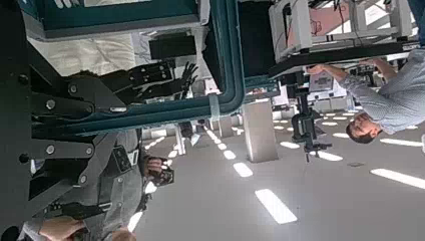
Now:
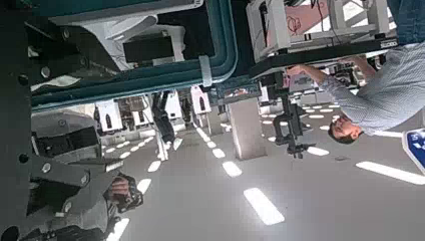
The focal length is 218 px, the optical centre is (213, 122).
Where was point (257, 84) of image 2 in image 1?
[276, 84]
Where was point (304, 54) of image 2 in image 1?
[325, 54]
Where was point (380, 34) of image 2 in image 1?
[402, 37]
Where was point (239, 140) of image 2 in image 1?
[251, 141]
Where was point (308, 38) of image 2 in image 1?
[330, 39]
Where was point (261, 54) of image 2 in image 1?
[281, 55]
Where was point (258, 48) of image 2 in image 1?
[278, 49]
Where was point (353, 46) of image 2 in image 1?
[375, 48]
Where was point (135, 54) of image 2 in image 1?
[160, 52]
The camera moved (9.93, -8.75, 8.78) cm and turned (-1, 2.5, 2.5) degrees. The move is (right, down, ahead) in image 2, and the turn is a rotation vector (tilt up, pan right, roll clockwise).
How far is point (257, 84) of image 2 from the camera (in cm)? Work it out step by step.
In image 1: (276, 84)
Lens distortion: small
Without the rotation = (276, 84) rotated by (1, -2.5, -2.5) degrees = (264, 78)
Disparity in x = 264 − 257 = 7 px, too small to triangulate
Depth by eye ≈ 233.1 cm
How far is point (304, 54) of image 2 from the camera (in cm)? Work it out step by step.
In image 1: (325, 54)
Lens distortion: small
Without the rotation = (325, 54) rotated by (1, -2.5, -2.5) degrees = (311, 47)
Disparity in x = 311 − 304 = 7 px, too small to triangulate
Depth by eye ≈ 169.4 cm
